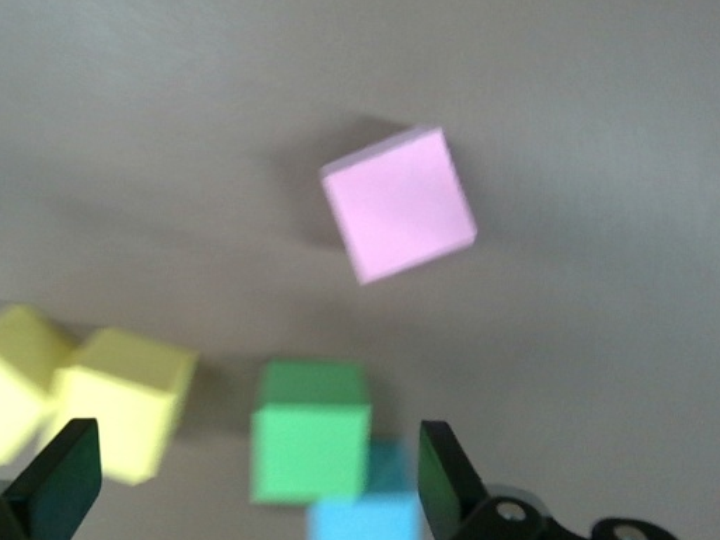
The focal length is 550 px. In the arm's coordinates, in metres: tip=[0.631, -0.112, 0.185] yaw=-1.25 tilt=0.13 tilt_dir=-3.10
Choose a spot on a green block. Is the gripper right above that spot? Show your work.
Green block: at (312, 415)
Where the gripper would land: (287, 284)
Gap right in the image ≈ 0.015 m
Gap up in the image ≈ -0.060 m
Image right, in the arm's axes = (cos(yaw), sin(yaw)) = (cos(-1.25), sin(-1.25)) = (0.315, -0.949)
Image up, in the arm's axes = (-sin(yaw), cos(yaw)) = (0.949, 0.315)
Move = gap right × image right + gap up × image up = 0.015 × (0.315, -0.949) + (-0.060) × (0.949, 0.315) = (-0.052, -0.033) m
Goal = tip + move = (0.631, -0.112) + (-0.052, -0.033) = (0.579, -0.145) m
Length of the move = √((-0.052)² + (-0.033)²) = 0.062 m
Lined up (within 0.02 m)? 0.062 ≥ 0.02, so no
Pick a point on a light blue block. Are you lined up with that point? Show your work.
Light blue block: at (362, 539)
Where the gripper would land: (287, 284)
Gap right in the image ≈ 0.044 m
Gap up in the image ≈ -0.144 m
Image right, in the arm's axes = (cos(yaw), sin(yaw)) = (cos(-1.25), sin(-1.25)) = (0.315, -0.949)
Image up, in the arm's axes = (-sin(yaw), cos(yaw)) = (0.949, 0.315)
Move = gap right × image right + gap up × image up = 0.044 × (0.315, -0.949) + (-0.144) × (0.949, 0.315) = (-0.123, -0.087) m
Goal = tip + move = (0.631, -0.112) + (-0.123, -0.087) = (0.508, -0.199) m
Length of the move = √((-0.123)² + (-0.087)²) = 0.151 m
Lined up (within 0.02 m)? 0.151 ≥ 0.02, so no
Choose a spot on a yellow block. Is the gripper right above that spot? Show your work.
Yellow block: at (128, 380)
Where the gripper would land: (287, 284)
Gap right in the image ≈ -0.091 m
Gap up in the image ≈ -0.042 m
Image right, in the arm's axes = (cos(yaw), sin(yaw)) = (cos(-1.25), sin(-1.25)) = (0.315, -0.949)
Image up, in the arm's axes = (-sin(yaw), cos(yaw)) = (0.949, 0.315)
Move = gap right × image right + gap up × image up = -0.091 × (0.315, -0.949) + (-0.042) × (0.949, 0.315) = (-0.069, 0.073) m
Goal = tip + move = (0.631, -0.112) + (-0.069, 0.073) = (0.562, -0.039) m
Length of the move = √((-0.069)² + 0.073²) = 0.100 m
Lined up (within 0.02 m)? 0.100 ≥ 0.02, so no
